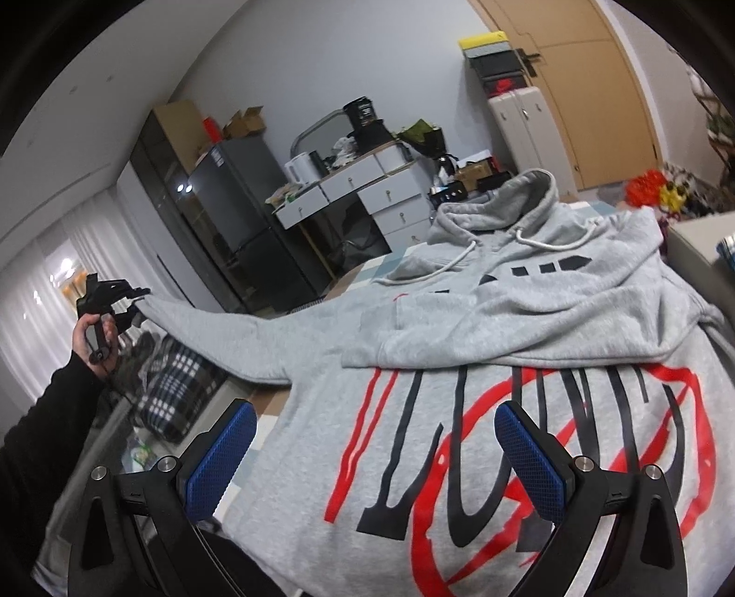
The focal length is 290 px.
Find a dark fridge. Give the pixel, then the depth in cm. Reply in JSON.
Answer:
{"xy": [229, 219], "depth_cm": 187.9}

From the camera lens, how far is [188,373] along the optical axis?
37.6cm

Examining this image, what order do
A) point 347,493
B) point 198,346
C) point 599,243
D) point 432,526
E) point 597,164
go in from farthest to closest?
1. point 597,164
2. point 198,346
3. point 599,243
4. point 347,493
5. point 432,526

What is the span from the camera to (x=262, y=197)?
1794mm

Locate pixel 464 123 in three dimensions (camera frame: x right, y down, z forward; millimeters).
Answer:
(585, -1092, 1458)

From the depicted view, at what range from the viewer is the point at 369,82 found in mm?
1470

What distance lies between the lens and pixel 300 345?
1.484ft

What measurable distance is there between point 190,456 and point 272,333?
1.379 feet

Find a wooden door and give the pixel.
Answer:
[591, 89]

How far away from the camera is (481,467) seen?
0.169 metres

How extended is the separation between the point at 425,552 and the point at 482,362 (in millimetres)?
181

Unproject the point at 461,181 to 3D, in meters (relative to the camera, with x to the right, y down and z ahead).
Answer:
(0.415, -0.529, 1.155)

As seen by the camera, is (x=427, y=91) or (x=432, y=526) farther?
(x=427, y=91)

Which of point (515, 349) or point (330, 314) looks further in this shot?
point (330, 314)

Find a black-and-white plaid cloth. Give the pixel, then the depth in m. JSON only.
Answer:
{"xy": [178, 382], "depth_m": 0.357}

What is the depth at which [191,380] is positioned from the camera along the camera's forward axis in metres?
0.376

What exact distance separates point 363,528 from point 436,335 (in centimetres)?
21.1

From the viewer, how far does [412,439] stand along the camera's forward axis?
224 mm

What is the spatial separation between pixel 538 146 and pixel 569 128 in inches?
23.09

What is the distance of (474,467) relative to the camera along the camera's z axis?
0.172 meters

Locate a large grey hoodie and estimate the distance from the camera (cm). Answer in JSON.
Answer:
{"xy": [531, 331], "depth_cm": 22.9}
